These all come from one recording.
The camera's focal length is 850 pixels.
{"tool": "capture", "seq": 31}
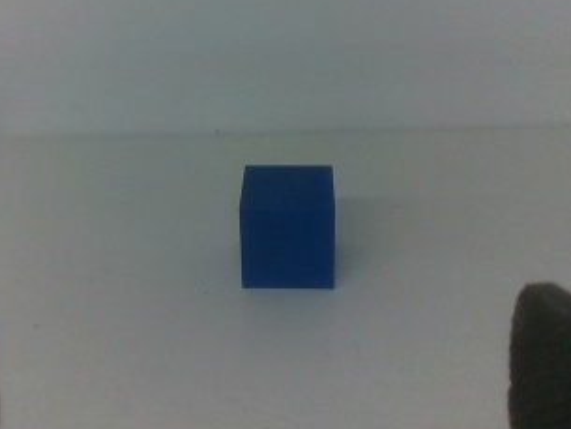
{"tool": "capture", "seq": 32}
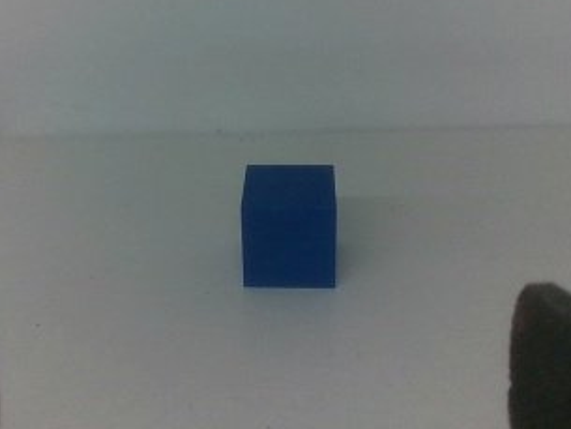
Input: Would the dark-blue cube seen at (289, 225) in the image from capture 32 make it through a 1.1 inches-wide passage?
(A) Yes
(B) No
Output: B
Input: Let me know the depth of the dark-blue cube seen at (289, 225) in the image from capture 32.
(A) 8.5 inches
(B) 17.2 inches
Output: B
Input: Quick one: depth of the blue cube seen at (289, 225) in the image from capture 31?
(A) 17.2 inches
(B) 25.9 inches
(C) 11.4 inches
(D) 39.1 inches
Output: A
